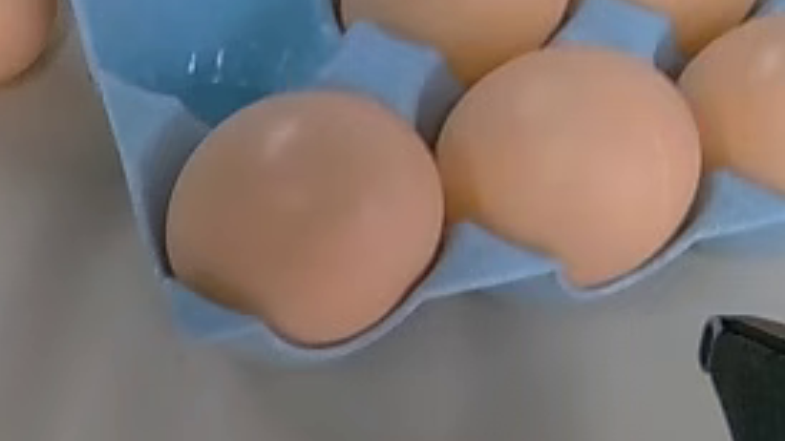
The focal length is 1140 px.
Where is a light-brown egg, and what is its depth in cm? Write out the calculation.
Pixel: (568, 153)
Opposite edges: (462, 97), (686, 212)
Size in pixels = √((686 - 462)² + (212 - 97)²) = 252 px
Actual size ≈ 4.2 cm
Depth = focal length · actual size / size in pixels = 1140 · 4.2 / 252 = 19.0 cm
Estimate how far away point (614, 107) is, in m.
0.19
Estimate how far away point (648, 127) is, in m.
0.18
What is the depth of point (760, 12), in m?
0.23
